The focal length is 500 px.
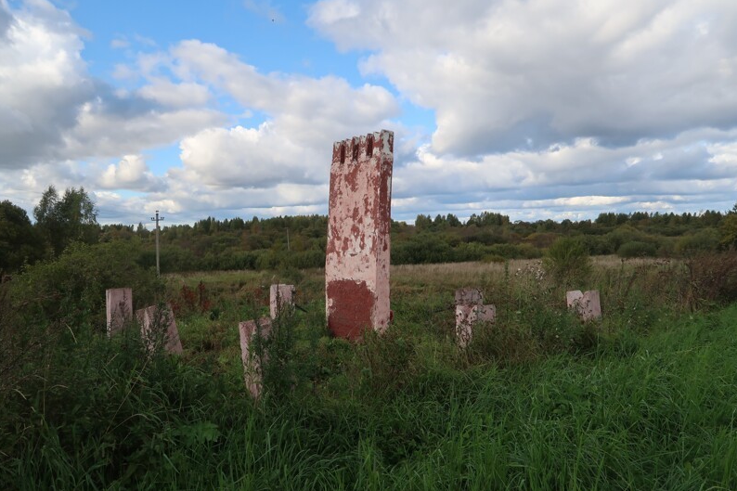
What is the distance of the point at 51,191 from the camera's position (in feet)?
130

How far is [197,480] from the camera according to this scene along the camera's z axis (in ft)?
9.64

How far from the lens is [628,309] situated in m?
7.37

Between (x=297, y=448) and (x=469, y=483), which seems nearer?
(x=469, y=483)

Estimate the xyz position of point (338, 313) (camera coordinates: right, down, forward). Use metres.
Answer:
(-0.46, 1.04, 7.68)

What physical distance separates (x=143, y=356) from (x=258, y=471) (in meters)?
1.31

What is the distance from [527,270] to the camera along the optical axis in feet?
31.3

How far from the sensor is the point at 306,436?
3.41 metres

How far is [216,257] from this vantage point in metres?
50.3

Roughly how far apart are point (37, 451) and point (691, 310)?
31.3 ft

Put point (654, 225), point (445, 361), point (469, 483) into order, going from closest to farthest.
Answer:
point (469, 483), point (445, 361), point (654, 225)

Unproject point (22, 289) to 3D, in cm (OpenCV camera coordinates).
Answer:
(-669, 84, 966)

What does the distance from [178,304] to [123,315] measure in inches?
309

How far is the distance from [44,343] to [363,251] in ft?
15.4

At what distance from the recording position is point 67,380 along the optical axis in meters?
3.04

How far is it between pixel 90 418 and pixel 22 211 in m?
33.4

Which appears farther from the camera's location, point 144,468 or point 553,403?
point 553,403

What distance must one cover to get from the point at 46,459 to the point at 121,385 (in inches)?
22.9

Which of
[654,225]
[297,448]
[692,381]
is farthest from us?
[654,225]

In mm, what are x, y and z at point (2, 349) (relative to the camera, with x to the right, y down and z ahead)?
(-2200, 625, 3002)

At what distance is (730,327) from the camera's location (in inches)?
266

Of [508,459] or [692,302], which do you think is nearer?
[508,459]

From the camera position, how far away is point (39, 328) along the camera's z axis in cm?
374
